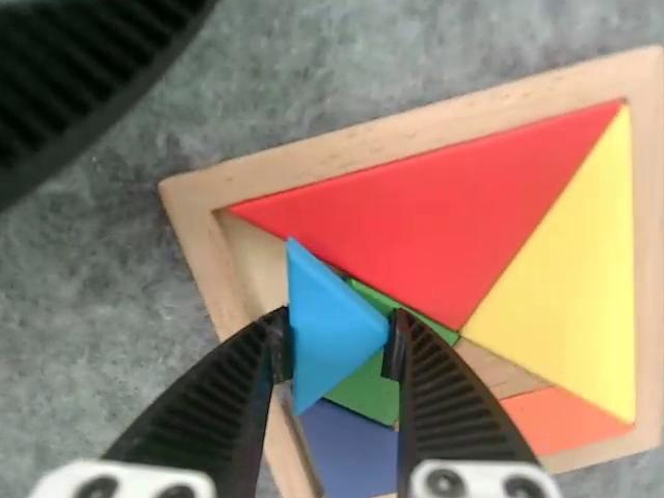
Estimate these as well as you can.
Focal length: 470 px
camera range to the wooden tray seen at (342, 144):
4.4 inches
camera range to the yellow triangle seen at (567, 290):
5.1 inches
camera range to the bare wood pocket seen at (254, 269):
5.1 inches
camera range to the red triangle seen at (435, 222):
4.7 inches
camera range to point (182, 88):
4.4 inches
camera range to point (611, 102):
4.4 inches
